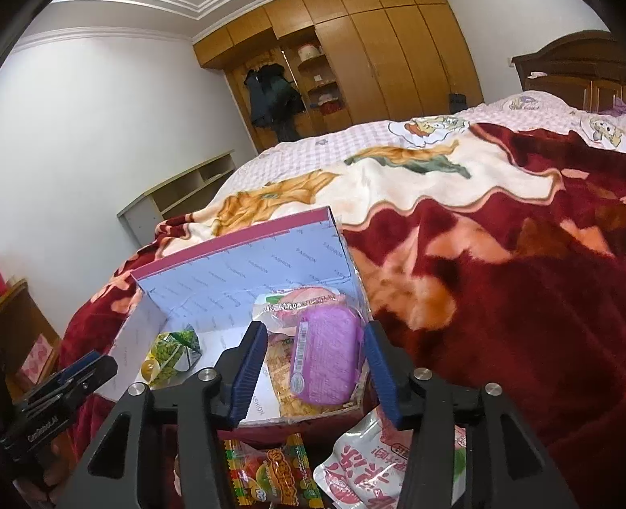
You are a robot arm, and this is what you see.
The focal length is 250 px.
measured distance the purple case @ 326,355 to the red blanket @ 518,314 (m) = 0.12
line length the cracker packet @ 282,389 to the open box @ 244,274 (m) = 0.14
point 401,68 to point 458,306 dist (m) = 2.86
